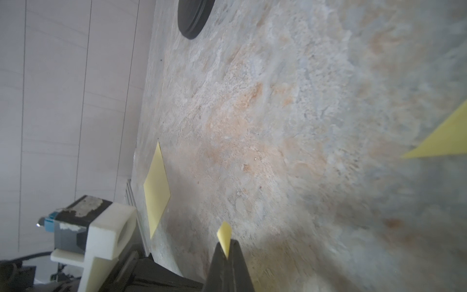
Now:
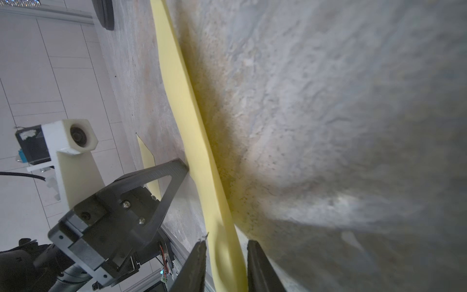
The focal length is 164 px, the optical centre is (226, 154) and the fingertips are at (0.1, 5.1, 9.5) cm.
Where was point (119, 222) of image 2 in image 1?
out of view
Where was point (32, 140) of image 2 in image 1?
[71, 232]
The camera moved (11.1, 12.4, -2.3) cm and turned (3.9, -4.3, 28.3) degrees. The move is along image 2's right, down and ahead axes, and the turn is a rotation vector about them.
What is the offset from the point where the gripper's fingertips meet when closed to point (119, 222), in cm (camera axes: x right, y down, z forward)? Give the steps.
In image 1: out of view, so can't triangulate
Estimated depth ≈ 16.7 cm
Right of the camera ≈ -10.9 cm
Down from the camera ≈ 6.4 cm
Offset = (right, down, depth) - fingertips = (-10.9, 6.4, 16.7) - (0.1, 5.1, 9.5) = (-11.0, 1.3, 7.2) cm
Would closing now pinch that exact spot? no
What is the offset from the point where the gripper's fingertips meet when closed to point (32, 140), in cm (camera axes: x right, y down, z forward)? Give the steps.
In image 1: (71, 232)
Lens distortion: small
Corrected for the turn = (71, 232) rotated by (-3.9, 4.3, -28.3) degrees = (142, 303)
Parallax in y = 303 - 140 = 163 px
Pixels from centre = 303 - 154 = 149 px
Depth = (focal length × move down - pixels from centre × move ahead) / parallax = (164 × 12.4 - 149 × (-2.3)) / 163 = (2033.6 - (-342.7)) / 163 = 2376.3 / 163 = 14.6 cm
Right of the camera = (x - centre x) × depth / focal length = (32 - 226) × 14.6 / 164 = -17.3 cm
Down from the camera = (y - centre y) × depth / focal length = (140 - 154) × 14.6 / 164 = -1.2 cm
Offset = (right, down, depth) - fingertips = (-17.3, -1.2, 14.6) - (0.1, 5.1, 9.5) = (-17.4, -6.3, 5.1) cm
Would closing now pinch that exact spot? no
